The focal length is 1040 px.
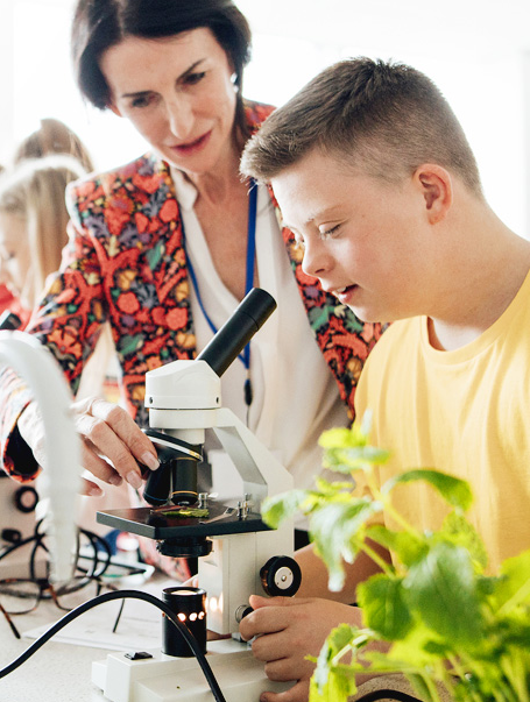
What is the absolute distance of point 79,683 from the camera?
1136mm

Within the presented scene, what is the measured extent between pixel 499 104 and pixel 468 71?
0.34 meters

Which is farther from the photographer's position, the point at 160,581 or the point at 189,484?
the point at 160,581

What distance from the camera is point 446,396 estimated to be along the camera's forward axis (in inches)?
49.3

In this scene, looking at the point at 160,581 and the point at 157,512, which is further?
the point at 160,581

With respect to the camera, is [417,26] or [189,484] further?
[417,26]

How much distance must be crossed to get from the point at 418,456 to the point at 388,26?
18.2 ft

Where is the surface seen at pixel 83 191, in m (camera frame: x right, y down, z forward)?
(-0.29, -0.25, 1.64)

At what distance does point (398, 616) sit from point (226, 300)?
3.60ft

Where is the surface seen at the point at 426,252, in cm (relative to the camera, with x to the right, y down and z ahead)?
(18, -11, 117)

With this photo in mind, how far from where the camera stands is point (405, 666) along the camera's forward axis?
0.62m

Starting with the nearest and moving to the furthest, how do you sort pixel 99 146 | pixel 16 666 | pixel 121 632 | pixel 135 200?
pixel 16 666 < pixel 121 632 < pixel 135 200 < pixel 99 146

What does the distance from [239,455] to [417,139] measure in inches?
16.4

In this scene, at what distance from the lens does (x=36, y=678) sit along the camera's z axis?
3.80ft

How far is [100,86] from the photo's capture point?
62.0 inches

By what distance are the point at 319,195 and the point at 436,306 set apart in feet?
0.64

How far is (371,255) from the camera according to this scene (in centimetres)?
115

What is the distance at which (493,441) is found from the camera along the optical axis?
3.82 ft

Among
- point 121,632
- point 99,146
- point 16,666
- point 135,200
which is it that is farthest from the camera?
point 99,146

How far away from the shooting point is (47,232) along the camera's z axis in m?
2.33

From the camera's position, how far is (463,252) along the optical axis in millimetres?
1185

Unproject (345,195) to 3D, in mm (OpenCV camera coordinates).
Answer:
(89, -173, 1140)

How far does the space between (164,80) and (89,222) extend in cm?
26
